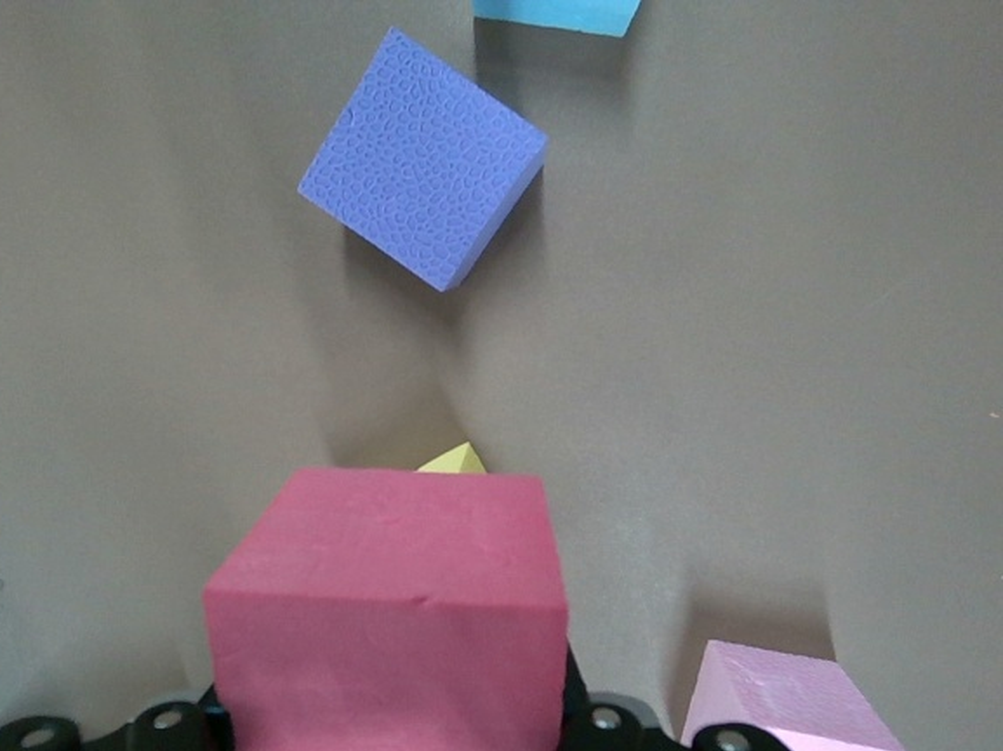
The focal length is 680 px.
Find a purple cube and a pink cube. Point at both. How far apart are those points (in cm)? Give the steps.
Purple cube: pixel (421, 159), depth ≈ 21.9 cm
Pink cube: pixel (795, 720), depth ≈ 26.1 cm
Gap in the image plane ≈ 24.8 cm
Depth gap = 26.1 − 21.9 = 4.2 cm
Total distance = √(gap in the image plane² + depth gap²) = √(24.8² + 4.2²) = 25.2 cm
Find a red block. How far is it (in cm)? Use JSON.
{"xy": [386, 633], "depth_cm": 11.0}
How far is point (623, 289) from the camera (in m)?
0.28
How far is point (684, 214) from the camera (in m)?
0.27
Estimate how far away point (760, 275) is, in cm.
27.3
